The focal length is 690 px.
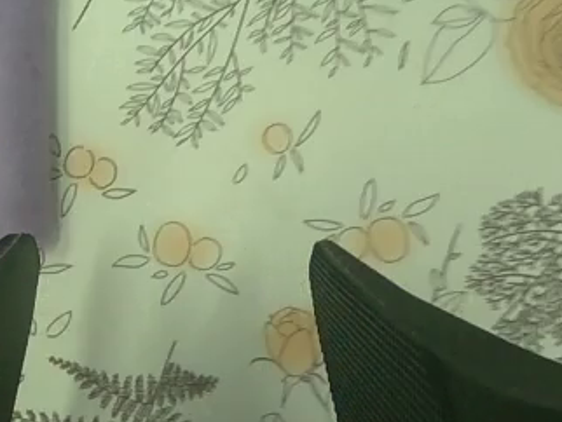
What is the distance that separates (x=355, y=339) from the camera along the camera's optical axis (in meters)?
0.115

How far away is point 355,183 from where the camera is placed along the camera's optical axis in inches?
7.83

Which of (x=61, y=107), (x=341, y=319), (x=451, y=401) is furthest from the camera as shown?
(x=61, y=107)

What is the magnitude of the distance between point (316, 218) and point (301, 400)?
0.051m

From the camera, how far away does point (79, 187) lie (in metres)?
0.196

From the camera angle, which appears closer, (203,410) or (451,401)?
(451,401)

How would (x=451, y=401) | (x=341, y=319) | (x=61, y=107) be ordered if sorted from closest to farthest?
(x=451, y=401) < (x=341, y=319) < (x=61, y=107)

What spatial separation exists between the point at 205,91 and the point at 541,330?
11.4 centimetres

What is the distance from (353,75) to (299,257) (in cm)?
5.4

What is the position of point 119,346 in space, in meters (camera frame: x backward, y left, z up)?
(-0.197, 0.047, -0.039)

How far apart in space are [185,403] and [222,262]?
4.2cm

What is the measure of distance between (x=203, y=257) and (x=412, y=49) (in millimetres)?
84

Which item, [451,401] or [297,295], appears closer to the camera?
[451,401]

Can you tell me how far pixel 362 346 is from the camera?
0.111 meters

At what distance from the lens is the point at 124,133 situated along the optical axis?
0.643 feet

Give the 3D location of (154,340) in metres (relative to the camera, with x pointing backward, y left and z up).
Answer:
(-0.197, 0.037, -0.038)

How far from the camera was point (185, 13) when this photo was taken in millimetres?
196

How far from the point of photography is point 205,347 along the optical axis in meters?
0.198

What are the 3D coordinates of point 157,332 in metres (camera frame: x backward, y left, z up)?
(-0.197, 0.036, -0.035)

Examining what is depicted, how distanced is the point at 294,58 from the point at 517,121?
0.211 feet

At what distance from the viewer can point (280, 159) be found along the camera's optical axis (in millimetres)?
198

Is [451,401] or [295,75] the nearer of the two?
[451,401]

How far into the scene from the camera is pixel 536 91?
0.200 metres
